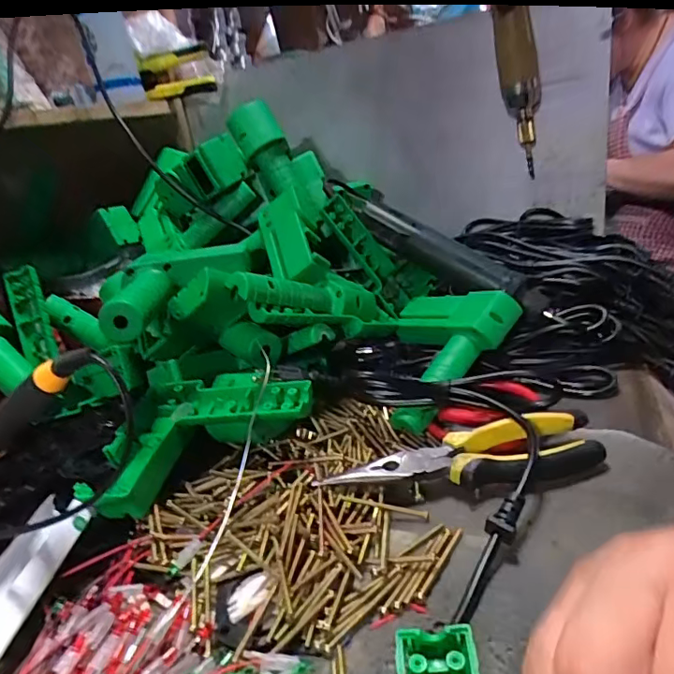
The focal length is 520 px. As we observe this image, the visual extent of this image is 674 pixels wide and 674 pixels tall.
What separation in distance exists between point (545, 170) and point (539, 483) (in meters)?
0.503

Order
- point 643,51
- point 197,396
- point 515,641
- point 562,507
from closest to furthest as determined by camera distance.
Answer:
point 515,641 → point 562,507 → point 197,396 → point 643,51

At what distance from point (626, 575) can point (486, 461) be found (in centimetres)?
18.7

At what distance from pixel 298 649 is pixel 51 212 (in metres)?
0.582

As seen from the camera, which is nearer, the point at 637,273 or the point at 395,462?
the point at 395,462

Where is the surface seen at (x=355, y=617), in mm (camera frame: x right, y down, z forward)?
(10, 148, 275)

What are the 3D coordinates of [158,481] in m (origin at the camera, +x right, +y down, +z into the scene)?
(-0.125, 0.101, 0.365)

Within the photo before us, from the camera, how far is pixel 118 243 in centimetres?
64.7

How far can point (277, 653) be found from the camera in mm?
257

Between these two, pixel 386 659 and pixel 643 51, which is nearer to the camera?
pixel 386 659

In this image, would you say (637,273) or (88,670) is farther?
(637,273)

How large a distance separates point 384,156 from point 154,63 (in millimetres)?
351

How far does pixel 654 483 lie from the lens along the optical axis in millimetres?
331

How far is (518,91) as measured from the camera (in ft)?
2.148

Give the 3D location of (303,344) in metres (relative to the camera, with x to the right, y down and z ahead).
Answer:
(-0.029, 0.006, 0.453)

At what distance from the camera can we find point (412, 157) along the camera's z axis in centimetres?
82.4

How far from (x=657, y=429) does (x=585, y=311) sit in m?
0.149

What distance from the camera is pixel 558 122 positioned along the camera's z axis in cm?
68.2

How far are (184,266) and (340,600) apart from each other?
31.6 centimetres

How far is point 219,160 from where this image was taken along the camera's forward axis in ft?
1.847

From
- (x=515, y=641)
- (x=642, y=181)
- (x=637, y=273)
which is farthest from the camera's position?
(x=642, y=181)

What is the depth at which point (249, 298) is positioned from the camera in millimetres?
413

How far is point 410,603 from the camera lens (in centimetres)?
27.7
